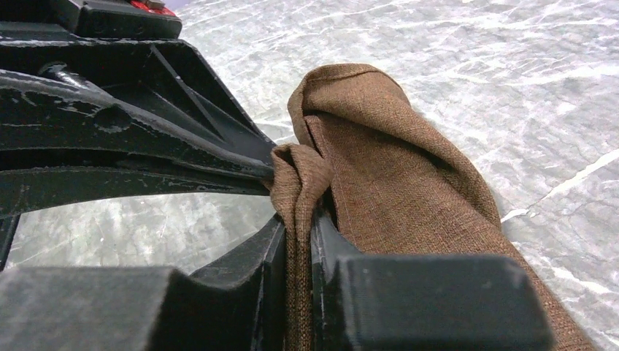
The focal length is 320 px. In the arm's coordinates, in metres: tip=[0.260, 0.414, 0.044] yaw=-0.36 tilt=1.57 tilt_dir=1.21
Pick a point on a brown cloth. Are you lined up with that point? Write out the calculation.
Brown cloth: pixel (415, 208)
Going straight down, the gripper lands at: (303, 213)
Error right in the image ≈ 0.052 m
Error up in the image ≈ 0.005 m
Image right, in the arm's axes = (cos(yaw), sin(yaw)) = (cos(-0.36), sin(-0.36)) = (0.936, -0.352)
Image up, in the arm's axes = (-sin(yaw), cos(yaw)) = (0.352, 0.936)
Move = error right · image right + error up · image up = 0.052 · (0.936, -0.352) + 0.005 · (0.352, 0.936) = (0.050, -0.014) m
Target = tip + move = (0.260, 0.414) + (0.050, -0.014) = (0.310, 0.400) m
Distance to move = √(0.050² + (-0.014)²) = 0.052 m
Lined up (within 0.02 m)? 0.052 ≥ 0.02, so no
